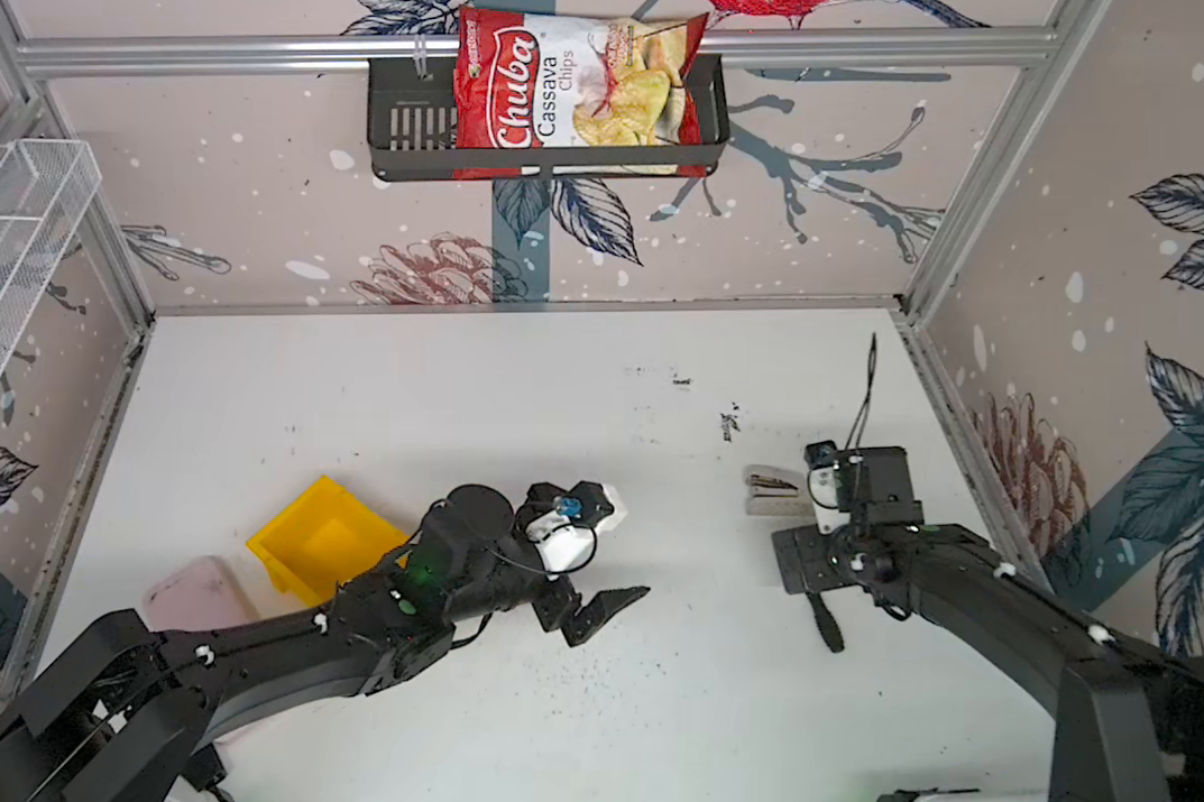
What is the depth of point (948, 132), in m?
1.055
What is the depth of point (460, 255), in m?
1.215
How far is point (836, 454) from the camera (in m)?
0.765
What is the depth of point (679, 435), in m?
1.091
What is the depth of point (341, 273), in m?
1.234
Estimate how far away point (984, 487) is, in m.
1.078
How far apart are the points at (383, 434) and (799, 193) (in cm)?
66.6
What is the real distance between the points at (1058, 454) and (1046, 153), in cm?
37.9
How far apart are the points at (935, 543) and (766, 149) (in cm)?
62.4
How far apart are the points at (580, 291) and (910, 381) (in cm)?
48.6
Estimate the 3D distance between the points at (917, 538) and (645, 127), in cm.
50.0
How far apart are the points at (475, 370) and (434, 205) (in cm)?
23.9
